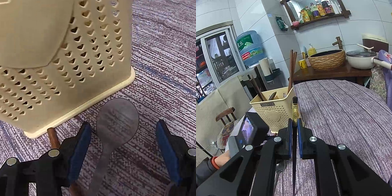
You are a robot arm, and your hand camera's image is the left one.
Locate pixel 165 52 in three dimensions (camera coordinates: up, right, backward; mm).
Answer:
(52, 76, -155)

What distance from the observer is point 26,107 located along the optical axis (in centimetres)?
10.8

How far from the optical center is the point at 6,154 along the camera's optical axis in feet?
0.460

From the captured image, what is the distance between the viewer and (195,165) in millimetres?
60

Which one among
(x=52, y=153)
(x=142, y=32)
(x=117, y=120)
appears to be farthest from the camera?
(x=142, y=32)

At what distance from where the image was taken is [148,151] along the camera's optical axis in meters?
0.112

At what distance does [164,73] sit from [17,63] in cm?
13.2

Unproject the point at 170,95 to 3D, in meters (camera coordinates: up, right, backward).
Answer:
(0.002, 0.067, -0.130)

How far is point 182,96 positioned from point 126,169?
8.2 centimetres

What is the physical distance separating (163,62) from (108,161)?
115 millimetres

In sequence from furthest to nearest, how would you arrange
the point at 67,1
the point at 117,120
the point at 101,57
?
the point at 117,120
the point at 101,57
the point at 67,1

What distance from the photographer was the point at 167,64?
14.7cm

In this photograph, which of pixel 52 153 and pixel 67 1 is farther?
pixel 52 153

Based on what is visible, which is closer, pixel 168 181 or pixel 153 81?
pixel 168 181

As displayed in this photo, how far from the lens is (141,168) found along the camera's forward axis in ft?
0.353

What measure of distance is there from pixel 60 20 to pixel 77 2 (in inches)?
0.48

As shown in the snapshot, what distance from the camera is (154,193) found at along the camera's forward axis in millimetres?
95

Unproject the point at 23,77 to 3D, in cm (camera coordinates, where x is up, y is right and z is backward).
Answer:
(1.1, -4.6, -8.5)

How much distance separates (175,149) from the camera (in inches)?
3.04

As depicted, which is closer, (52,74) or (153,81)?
(52,74)

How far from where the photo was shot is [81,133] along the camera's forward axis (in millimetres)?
105

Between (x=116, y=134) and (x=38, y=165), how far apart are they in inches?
2.86

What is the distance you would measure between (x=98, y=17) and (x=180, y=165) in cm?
9.3
